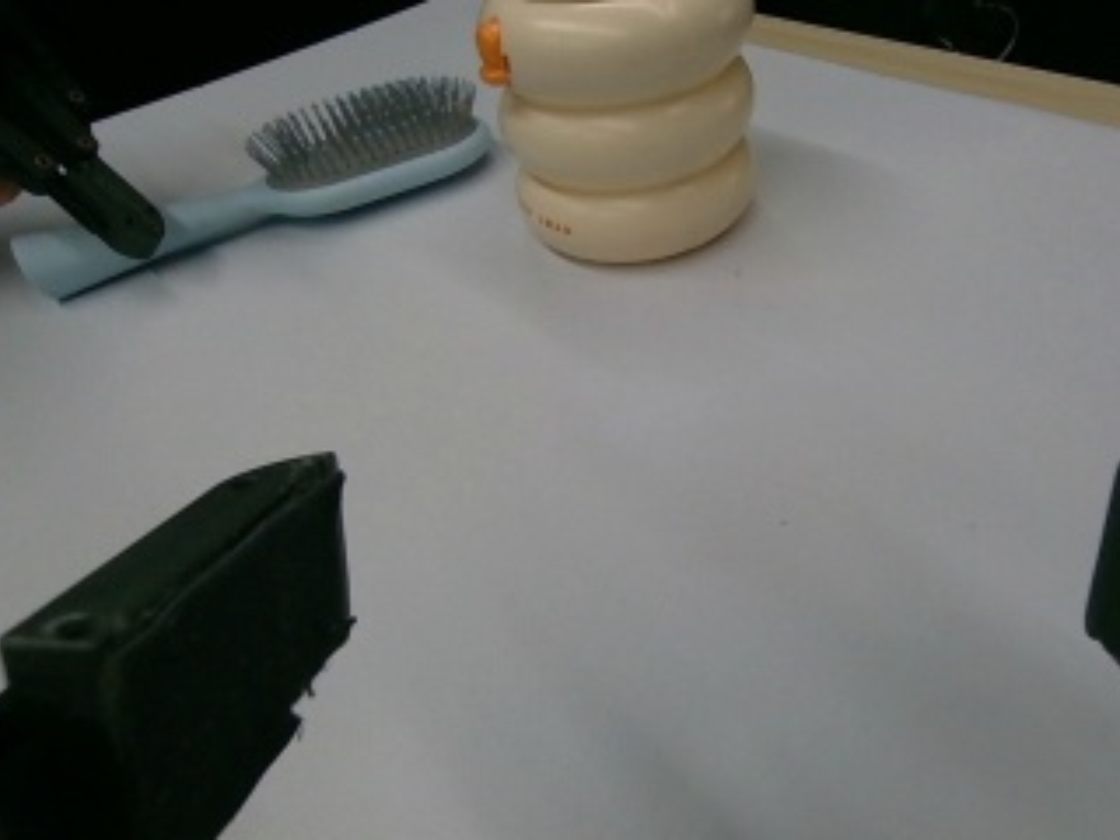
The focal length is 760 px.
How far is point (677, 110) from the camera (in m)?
0.270
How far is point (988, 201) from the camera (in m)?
0.318
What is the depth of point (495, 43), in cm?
26.2
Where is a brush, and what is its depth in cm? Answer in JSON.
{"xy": [386, 138], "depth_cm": 37.5}
